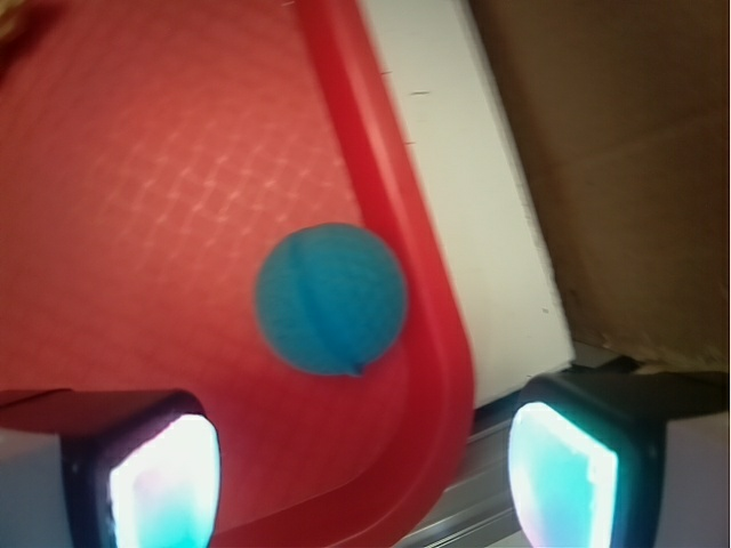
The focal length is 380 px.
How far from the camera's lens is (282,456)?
0.417 feet

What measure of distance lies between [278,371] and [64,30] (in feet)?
0.436

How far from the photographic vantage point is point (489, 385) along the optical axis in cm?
14.3

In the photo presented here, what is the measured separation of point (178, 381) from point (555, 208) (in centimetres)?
15.0

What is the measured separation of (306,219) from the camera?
127 millimetres

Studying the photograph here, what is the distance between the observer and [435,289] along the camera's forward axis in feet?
0.374

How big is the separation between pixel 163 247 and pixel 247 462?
7.7cm

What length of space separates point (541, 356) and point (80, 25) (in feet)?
0.668

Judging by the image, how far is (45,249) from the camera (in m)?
0.113

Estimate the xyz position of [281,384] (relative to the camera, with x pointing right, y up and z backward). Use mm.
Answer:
(-22, -35, -127)

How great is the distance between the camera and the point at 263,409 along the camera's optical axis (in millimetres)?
126

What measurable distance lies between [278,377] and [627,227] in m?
0.125

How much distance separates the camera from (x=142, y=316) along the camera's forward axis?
11.9cm

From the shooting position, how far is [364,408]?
13.1 cm

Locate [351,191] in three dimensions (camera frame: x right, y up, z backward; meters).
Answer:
(0.001, 0.030, -0.128)

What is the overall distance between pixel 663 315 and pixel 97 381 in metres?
0.185

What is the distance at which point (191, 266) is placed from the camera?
0.121 meters

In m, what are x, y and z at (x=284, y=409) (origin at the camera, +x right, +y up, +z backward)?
(-0.021, -0.044, -0.127)
